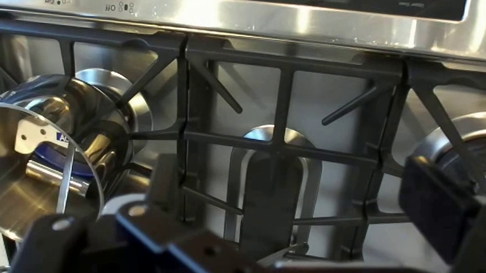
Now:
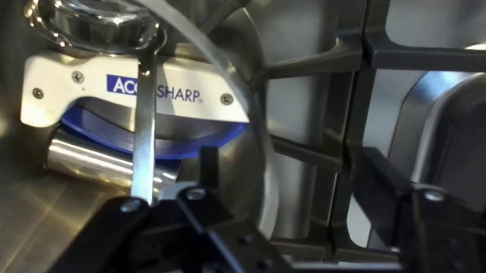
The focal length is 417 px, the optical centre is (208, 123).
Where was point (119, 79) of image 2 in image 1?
[62, 134]
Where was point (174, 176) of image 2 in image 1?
[87, 184]
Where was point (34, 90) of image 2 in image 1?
[22, 135]
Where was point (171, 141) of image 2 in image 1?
[88, 166]
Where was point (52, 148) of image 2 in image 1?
[28, 164]
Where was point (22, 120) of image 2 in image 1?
[15, 149]
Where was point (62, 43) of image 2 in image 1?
[35, 117]
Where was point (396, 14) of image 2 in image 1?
[224, 105]
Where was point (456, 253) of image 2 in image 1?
on the gripper
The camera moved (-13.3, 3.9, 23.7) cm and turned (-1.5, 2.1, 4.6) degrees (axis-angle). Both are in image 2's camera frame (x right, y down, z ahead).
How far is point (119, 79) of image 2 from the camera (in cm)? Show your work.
Match in image 1: (62, 134)
Lens distortion: small
Without the rotation = (62, 134) rotated by (1.5, -2.1, -4.6) degrees = (46, 136)
Parallax in x = 46 - 119 = -73 px
Pixels from centre = 46 - 208 = -162 px
Depth = (focal length * move right - pixels from centre * move ahead) / parallax = (417 * (-13.3) - (-162) * 23.7) / (-73) = (-5546.1 - (-3839.4)) / (-73) = -1706.7 / (-73) = 23.4 cm
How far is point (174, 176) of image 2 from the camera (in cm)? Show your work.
Match in image 1: (87, 184)
Lens distortion: small
Without the rotation = (87, 184) rotated by (1.5, -2.1, -4.6) degrees = (76, 184)
Parallax in x = 76 - 174 = -98 px
Pixels from centre = 76 - 208 = -132 px
Depth = (focal length * move right - pixels from centre * move ahead) / parallax = (417 * (-13.3) - (-132) * 23.7) / (-98) = (-5546.1 - (-3128.4)) / (-98) = -2417.7 / (-98) = 24.7 cm
